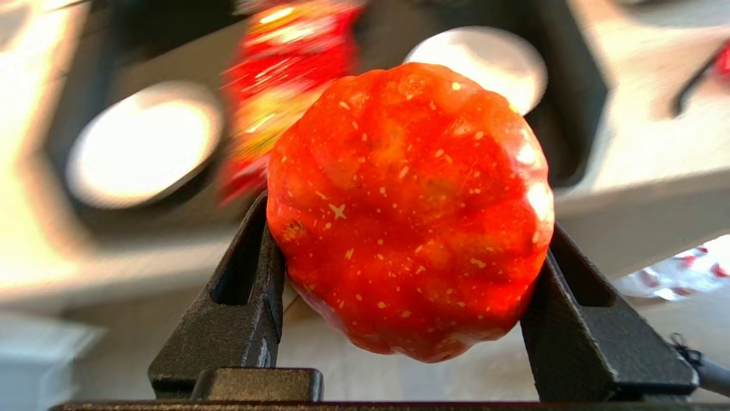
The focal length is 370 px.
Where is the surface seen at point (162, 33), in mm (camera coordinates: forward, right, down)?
(406, -224, -184)

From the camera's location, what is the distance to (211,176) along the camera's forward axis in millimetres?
322

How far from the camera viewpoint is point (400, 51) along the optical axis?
0.345 m

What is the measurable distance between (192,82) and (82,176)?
0.430 feet

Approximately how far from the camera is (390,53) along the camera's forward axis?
0.344 metres

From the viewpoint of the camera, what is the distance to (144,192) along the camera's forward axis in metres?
0.319

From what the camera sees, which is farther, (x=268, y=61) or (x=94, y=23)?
(x=94, y=23)

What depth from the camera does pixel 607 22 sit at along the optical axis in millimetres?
336

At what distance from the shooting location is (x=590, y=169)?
279 mm

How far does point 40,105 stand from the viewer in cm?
37.2

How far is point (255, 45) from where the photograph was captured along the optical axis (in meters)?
0.302

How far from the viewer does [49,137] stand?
349mm

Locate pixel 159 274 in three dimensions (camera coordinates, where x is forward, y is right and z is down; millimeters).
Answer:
(290, -162, 56)

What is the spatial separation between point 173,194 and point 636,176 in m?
0.368

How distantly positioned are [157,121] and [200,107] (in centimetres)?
4.2

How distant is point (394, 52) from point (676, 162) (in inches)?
9.50

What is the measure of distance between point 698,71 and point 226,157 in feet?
1.322

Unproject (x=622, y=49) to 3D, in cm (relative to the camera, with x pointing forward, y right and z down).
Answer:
(32.2, 22.0, -13.2)

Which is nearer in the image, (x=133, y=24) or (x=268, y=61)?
(x=268, y=61)

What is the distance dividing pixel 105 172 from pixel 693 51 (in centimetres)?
51.7
